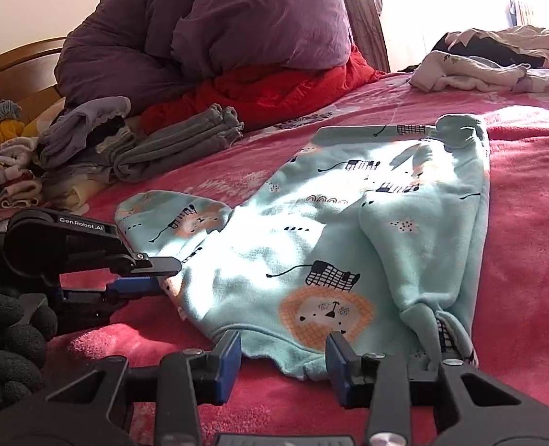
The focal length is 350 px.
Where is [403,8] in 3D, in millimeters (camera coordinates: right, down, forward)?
(1223, -2108, 2844)

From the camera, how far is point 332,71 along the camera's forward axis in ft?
2.760

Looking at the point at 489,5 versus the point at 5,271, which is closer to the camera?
the point at 5,271

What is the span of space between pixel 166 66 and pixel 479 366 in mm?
998

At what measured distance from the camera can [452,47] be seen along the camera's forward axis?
0.954 metres

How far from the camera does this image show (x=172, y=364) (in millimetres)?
84

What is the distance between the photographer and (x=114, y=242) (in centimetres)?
23.9

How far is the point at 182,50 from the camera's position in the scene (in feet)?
2.643

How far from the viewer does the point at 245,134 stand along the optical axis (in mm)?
734

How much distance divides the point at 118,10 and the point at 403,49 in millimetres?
3025

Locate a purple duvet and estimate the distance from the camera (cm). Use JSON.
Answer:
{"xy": [240, 18], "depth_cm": 68.9}

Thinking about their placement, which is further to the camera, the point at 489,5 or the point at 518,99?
the point at 489,5

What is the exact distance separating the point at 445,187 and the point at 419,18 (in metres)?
3.450

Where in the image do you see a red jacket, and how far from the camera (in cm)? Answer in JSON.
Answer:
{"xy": [269, 85], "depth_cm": 76.9}

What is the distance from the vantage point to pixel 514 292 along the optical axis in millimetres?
192

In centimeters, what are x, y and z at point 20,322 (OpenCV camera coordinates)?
(-15.4, 5.6, 16.9)

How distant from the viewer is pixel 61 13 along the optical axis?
1.250 m

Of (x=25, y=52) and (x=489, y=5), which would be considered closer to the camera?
(x=25, y=52)

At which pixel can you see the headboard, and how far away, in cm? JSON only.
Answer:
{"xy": [24, 61], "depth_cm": 110.3}

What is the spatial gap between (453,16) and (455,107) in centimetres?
312.1
